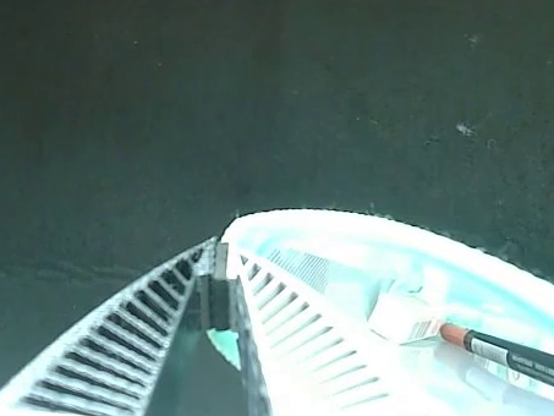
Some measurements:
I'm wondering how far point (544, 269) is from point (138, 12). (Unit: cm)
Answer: 28.0 cm
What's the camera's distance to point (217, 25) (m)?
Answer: 0.334 m
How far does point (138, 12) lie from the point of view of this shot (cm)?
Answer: 34.4 cm
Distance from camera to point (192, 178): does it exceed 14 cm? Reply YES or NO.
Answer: YES
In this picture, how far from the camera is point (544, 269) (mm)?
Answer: 292 mm
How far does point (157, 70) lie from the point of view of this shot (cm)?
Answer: 33.9 cm
